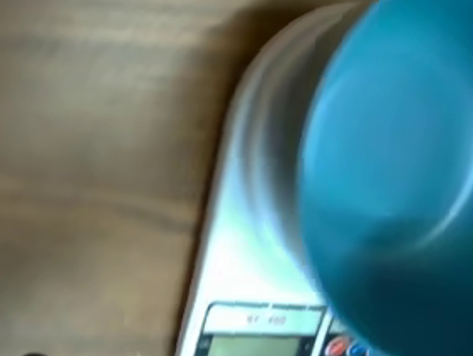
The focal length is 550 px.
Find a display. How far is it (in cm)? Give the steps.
Position in the image: (267, 351)
Edge pixels: (208, 351), (296, 351)
Size in the image = 296 - 208 = 88 px
Physical size ~ 4.9 cm
Distance from the camera = focal length * physical size / size in the image = 550 * 4.9 / 88 = 30.6 cm
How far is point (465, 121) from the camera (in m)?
0.286
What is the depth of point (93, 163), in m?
0.248
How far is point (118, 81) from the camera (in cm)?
24.6
